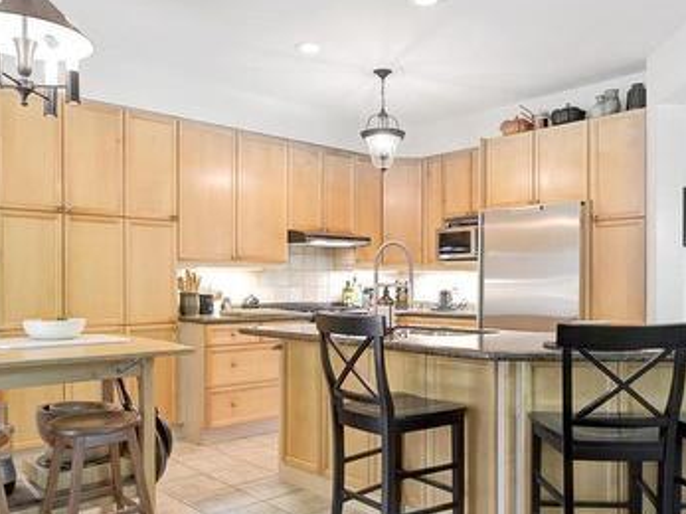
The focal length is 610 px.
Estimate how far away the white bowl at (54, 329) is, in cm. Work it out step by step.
Opposite edges: (23, 329), (85, 327)
True span ≈ 27.7 cm
Span in pixels = sqrt((85 - 23)^2 + (329 - 327)^2) = 62 px
Distance = focal length * true span / span in pixels = 610 * 27.7 / 62 = 272.5 cm
